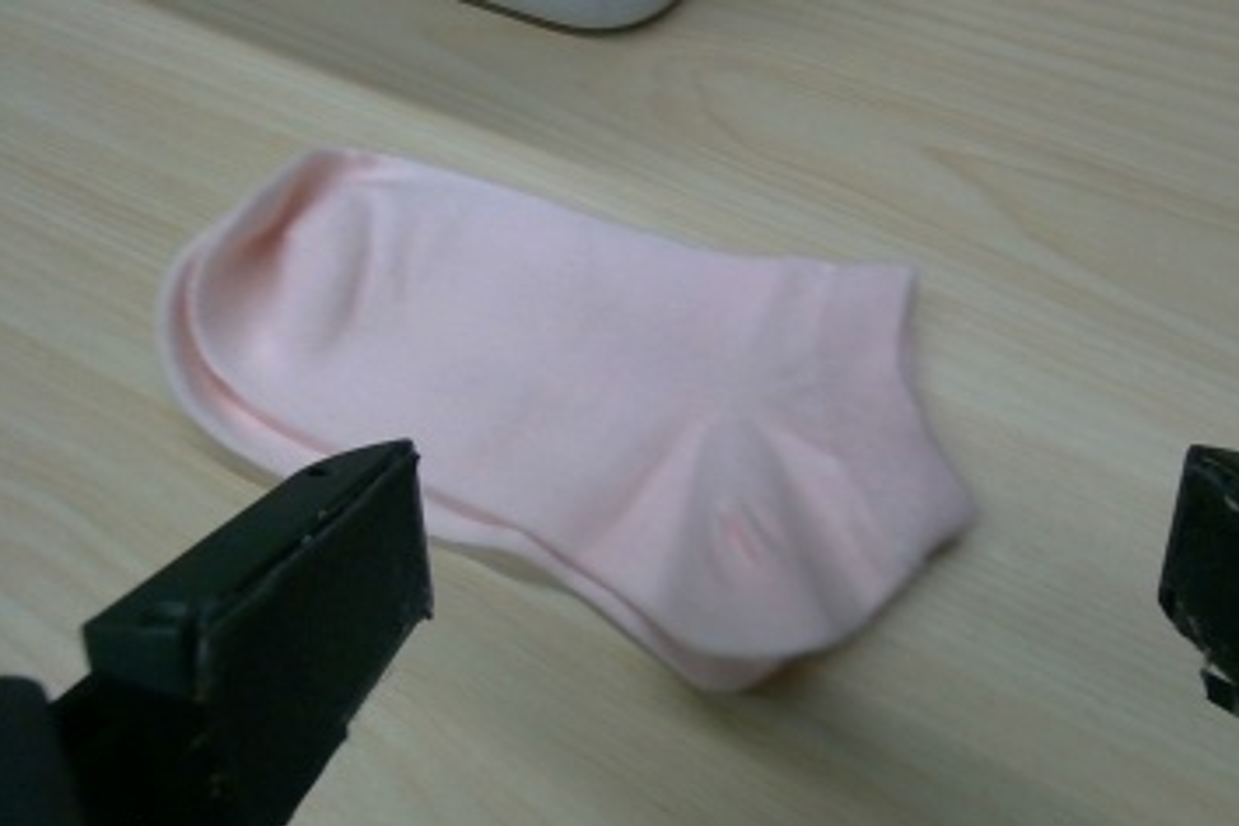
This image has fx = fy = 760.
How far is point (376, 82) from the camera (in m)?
0.228
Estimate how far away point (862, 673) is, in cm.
15.2
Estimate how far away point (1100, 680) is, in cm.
14.9
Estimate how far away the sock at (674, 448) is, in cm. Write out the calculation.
Actual size: about 20.2 cm
Edges: (163, 338), (970, 513)
Size in pixels = sqrt((970 - 163)^2 + (513 - 338)^2) = 826 px
Depth = focal length * actual size / size in pixels = 760 * 20.2 / 826 = 18.6 cm
